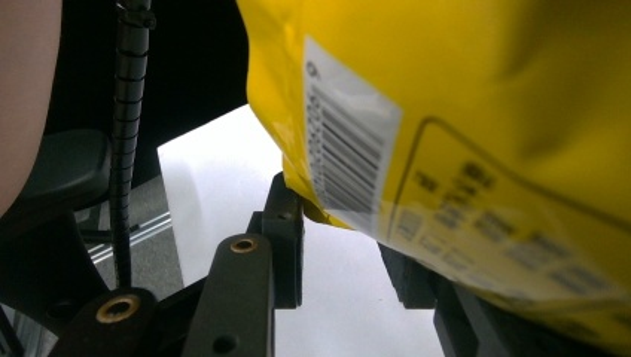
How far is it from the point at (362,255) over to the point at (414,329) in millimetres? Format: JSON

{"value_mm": 58}

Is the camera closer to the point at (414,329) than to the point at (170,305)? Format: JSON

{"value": false}

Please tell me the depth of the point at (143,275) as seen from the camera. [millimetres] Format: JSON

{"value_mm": 1052}

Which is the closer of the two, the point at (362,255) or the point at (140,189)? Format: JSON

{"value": "point at (362,255)"}

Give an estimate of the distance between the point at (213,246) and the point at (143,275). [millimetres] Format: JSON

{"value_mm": 961}

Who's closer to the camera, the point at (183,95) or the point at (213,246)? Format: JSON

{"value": "point at (213,246)"}

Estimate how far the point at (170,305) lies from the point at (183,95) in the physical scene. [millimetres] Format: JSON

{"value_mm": 913}

